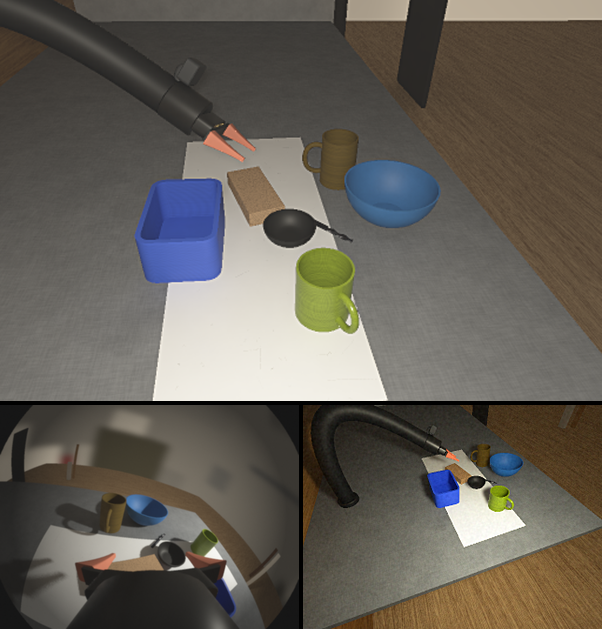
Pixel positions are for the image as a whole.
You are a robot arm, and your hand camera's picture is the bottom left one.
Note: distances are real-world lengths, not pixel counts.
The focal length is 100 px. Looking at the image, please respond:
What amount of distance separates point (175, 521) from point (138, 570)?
34.1 cm

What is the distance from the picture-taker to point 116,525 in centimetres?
27.3

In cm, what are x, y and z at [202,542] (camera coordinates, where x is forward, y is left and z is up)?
(30.1, -17.8, -8.5)

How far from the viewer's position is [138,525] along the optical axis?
1.174ft

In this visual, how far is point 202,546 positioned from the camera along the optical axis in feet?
0.983

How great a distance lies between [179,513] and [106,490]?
191.6cm

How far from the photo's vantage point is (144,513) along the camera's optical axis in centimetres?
43.0

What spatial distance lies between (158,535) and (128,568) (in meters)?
0.187

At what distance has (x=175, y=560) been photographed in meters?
0.270

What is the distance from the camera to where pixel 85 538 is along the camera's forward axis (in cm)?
22.9

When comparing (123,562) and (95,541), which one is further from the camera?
(95,541)

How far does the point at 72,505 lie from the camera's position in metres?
0.309

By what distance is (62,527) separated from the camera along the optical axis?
0.717ft

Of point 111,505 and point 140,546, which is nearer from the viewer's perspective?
point 111,505

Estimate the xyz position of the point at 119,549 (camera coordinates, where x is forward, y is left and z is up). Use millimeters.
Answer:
(248, 79, -84)

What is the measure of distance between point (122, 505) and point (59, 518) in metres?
0.231
